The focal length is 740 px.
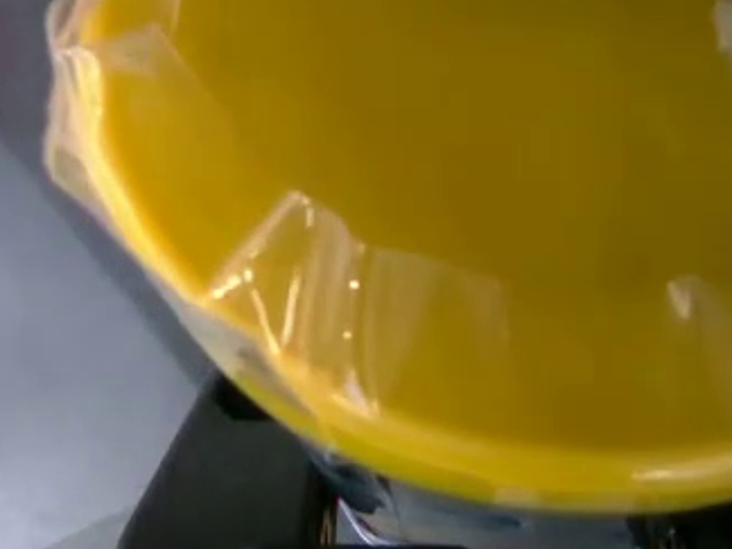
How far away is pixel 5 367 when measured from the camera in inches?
10.59

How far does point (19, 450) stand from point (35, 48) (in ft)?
0.58

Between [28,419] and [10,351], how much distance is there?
1.06 inches

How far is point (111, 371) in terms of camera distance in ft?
0.87

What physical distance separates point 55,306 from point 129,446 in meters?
0.06

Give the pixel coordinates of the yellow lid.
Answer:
(550, 159)

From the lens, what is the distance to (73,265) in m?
0.28

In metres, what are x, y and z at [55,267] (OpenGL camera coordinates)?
(-0.116, 0.003, -0.283)

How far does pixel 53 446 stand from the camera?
0.26 m

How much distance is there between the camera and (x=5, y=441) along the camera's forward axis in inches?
10.17

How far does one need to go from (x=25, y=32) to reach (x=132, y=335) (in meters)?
0.16

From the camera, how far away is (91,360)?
0.27 m

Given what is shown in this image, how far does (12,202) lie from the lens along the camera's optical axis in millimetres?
297

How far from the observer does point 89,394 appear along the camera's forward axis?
262 mm

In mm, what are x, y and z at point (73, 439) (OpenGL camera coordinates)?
(-97, -55, -257)
